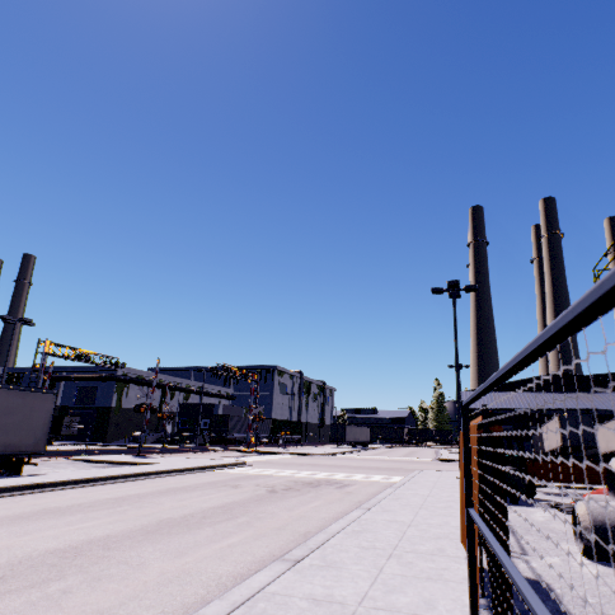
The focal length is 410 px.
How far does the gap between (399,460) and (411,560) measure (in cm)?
3399

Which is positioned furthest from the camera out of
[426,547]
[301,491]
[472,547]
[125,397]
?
[125,397]

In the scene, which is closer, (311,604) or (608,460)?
(311,604)

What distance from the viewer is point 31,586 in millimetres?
5793

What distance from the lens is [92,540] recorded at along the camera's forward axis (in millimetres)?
8189

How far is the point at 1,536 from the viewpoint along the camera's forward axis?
8.45m

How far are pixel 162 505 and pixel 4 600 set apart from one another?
7.23 metres

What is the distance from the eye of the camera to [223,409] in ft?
229

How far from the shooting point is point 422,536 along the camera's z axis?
24.8 ft

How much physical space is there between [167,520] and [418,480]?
457 inches

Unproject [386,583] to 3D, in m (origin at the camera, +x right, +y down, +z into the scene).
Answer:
(1.07, 3.69, 5.08)

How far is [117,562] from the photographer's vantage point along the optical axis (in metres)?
6.85

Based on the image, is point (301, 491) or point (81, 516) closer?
point (81, 516)

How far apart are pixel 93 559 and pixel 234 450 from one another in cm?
4036

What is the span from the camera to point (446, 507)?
10.8 metres

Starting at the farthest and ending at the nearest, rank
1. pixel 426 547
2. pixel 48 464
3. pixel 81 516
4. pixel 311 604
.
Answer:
pixel 48 464 > pixel 81 516 > pixel 426 547 > pixel 311 604

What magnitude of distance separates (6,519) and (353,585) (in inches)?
367

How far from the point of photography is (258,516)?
1067 centimetres

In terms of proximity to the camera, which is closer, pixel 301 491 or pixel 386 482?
pixel 301 491

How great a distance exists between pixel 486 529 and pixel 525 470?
48.8 ft

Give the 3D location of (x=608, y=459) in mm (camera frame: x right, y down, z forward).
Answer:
(32562, 16597, 40065)

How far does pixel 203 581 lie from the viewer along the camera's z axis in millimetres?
5949

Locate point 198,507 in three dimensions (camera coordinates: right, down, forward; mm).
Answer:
(-3109, 5920, 11854)
